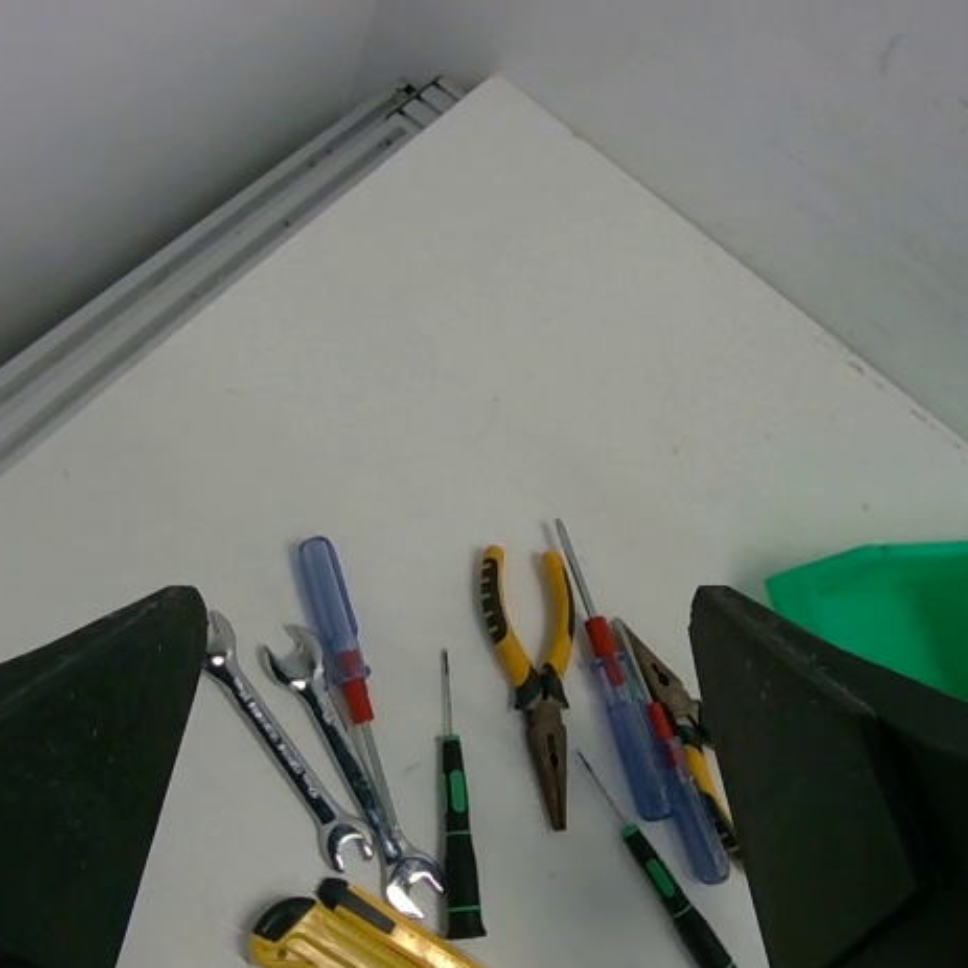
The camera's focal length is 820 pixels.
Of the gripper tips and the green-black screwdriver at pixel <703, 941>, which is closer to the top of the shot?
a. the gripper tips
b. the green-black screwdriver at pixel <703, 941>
a
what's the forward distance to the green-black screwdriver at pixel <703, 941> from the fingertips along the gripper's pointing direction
1.4 cm.
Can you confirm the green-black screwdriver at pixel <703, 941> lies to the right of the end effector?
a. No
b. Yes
b
